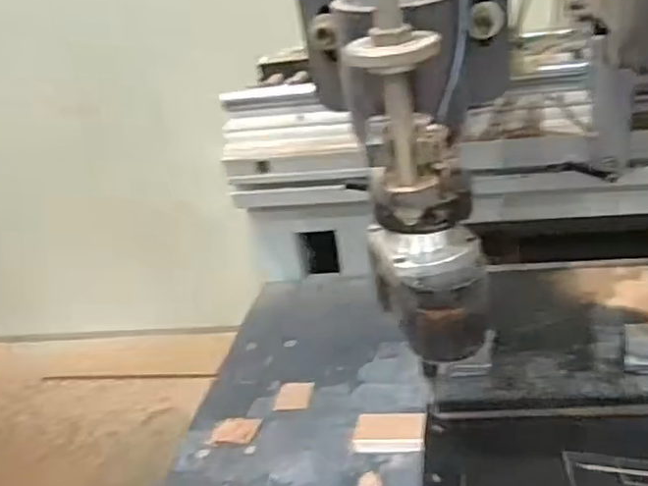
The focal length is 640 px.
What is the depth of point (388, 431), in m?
0.636
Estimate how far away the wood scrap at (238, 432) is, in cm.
68.6
